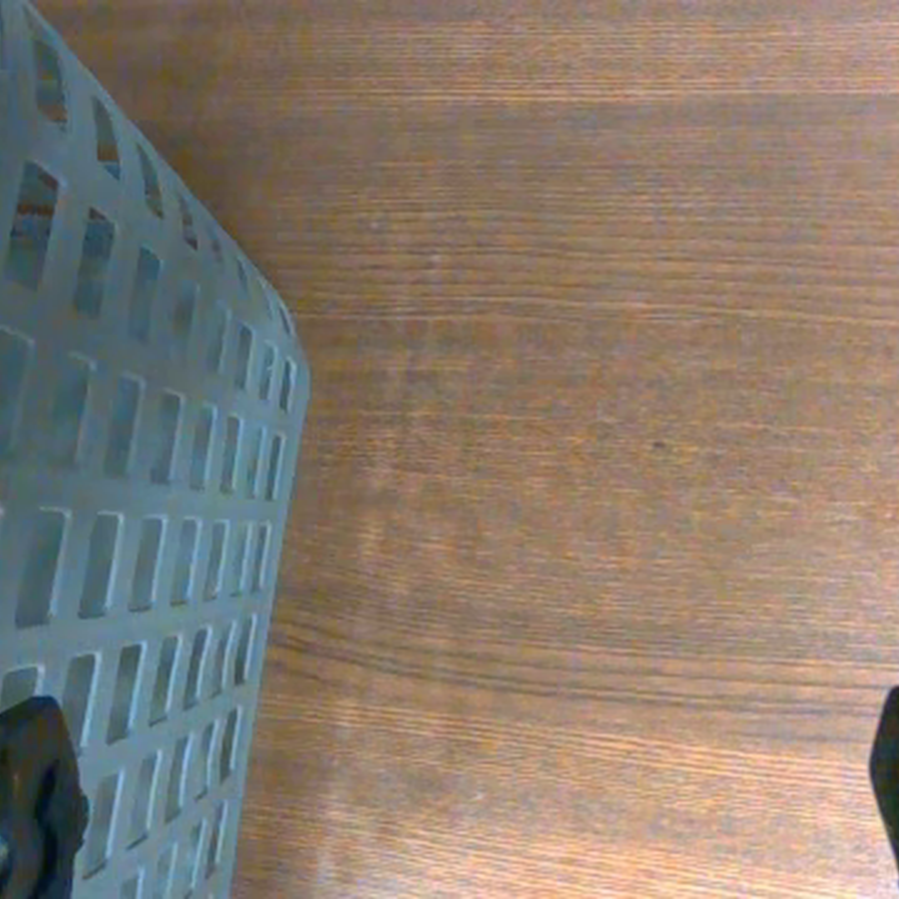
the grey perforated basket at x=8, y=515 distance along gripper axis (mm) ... 79
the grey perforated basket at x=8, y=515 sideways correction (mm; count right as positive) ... -101
